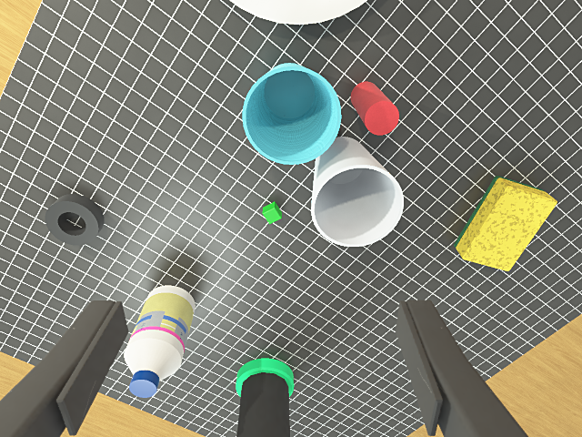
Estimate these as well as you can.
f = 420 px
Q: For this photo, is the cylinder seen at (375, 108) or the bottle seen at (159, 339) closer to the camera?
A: the cylinder
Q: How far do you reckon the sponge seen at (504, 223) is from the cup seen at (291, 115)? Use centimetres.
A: 28.0 cm
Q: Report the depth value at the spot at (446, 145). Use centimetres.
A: 47.5 cm
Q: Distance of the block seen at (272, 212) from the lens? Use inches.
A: 19.4 in
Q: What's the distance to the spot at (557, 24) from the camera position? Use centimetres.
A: 41.6 cm
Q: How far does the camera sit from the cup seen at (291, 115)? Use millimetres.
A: 450 mm
